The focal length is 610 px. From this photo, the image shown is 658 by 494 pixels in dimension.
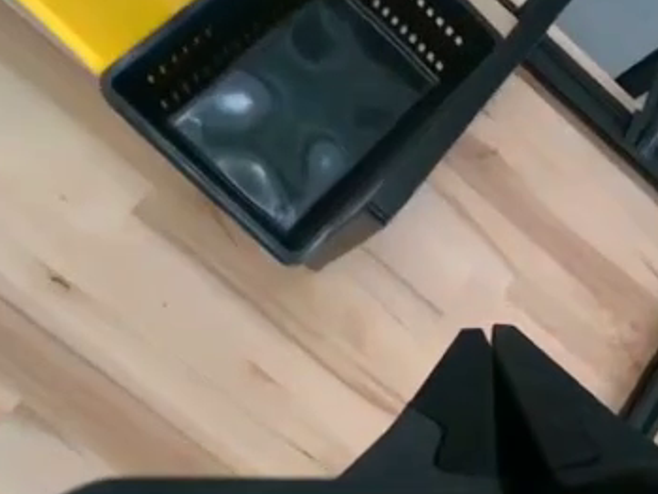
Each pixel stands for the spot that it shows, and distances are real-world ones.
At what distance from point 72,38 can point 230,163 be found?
89 millimetres

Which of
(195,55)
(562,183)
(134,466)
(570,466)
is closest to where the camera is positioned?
(570,466)

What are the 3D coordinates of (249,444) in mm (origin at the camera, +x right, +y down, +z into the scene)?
(-44, 114, 360)

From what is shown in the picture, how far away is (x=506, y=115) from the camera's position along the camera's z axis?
1.340 ft

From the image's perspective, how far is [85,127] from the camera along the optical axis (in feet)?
1.222

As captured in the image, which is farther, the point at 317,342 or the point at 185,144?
the point at 317,342

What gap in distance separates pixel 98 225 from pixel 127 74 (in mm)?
123

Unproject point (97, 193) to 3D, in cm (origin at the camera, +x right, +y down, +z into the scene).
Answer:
(-12.9, -3.1, 36.9)

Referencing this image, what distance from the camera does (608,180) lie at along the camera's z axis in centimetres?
41.1

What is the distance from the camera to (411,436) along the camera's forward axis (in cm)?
6.5

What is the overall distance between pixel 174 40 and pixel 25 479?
0.240 m

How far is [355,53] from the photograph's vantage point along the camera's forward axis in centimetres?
33.6

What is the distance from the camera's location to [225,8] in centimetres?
28.6

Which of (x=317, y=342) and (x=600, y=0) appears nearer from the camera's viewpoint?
(x=317, y=342)

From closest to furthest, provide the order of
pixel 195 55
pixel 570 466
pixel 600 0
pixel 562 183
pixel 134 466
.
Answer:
pixel 570 466 < pixel 195 55 < pixel 134 466 < pixel 562 183 < pixel 600 0

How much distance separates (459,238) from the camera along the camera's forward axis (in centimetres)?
39.3

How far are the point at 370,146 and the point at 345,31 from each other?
0.065m

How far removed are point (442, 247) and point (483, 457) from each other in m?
0.335

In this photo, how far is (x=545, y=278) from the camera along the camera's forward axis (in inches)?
15.61

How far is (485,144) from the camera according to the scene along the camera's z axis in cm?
40.5

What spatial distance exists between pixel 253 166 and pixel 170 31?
0.079m

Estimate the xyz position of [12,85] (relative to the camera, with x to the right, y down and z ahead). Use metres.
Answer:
(-0.175, -0.091, 0.370)

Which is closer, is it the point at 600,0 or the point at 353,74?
the point at 353,74
